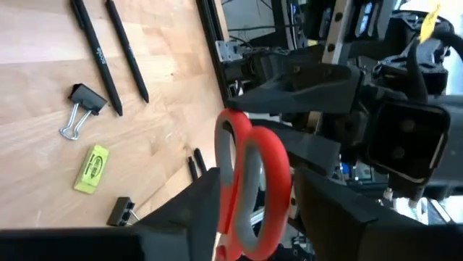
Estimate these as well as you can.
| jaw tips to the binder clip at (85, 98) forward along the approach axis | 14.1cm. |
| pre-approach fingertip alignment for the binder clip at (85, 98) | Left by 16.3cm, up by 0.6cm. |
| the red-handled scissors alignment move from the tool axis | Right by 0.2cm, up by 1.2cm. |
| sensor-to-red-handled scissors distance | 10.4cm. |
